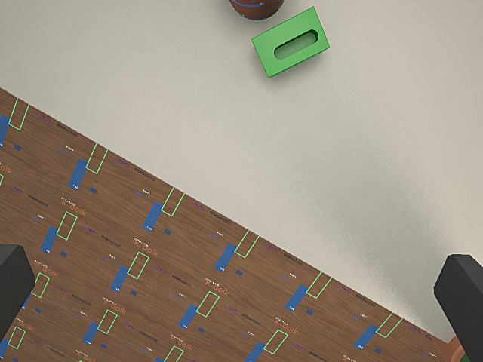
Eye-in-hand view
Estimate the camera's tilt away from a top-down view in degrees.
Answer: 17 degrees
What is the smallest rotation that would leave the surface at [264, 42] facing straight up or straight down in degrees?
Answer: 0 degrees
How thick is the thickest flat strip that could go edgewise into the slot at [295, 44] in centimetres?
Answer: 1.3 centimetres
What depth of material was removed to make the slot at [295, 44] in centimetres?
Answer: 2.5 centimetres
